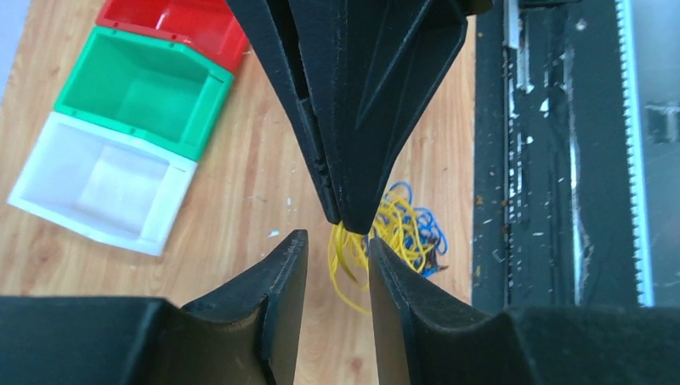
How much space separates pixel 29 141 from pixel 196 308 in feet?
2.113

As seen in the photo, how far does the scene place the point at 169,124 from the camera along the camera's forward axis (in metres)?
0.498

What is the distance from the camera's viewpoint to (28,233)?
0.503 metres

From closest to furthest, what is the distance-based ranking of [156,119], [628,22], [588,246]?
[588,246], [628,22], [156,119]

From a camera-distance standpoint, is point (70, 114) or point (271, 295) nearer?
point (271, 295)

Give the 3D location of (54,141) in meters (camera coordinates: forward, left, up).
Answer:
(0.443, 0.349, 0.062)

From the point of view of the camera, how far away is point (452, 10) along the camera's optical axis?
0.379ft

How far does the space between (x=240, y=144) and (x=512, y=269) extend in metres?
0.353

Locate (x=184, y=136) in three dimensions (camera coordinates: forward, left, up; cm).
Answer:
(43.7, 18.6, 6.7)

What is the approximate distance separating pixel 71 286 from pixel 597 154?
2.137 feet

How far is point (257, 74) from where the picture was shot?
0.493m

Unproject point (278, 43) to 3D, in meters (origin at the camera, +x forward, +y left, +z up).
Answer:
(0.099, 0.017, 0.040)

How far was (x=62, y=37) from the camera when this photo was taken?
57.5 centimetres

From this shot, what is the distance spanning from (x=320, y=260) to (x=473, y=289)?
0.170 meters

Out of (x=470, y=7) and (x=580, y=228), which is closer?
(x=470, y=7)

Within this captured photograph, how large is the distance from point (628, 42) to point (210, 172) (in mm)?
515

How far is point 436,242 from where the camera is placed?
401 millimetres

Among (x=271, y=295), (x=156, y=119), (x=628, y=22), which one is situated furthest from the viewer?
(x=156, y=119)

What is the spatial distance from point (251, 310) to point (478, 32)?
0.481 m

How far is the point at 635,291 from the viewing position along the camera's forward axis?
353 millimetres

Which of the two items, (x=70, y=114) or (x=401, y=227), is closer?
(x=401, y=227)

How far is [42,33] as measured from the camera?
0.584 meters

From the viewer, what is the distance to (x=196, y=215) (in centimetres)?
46.2
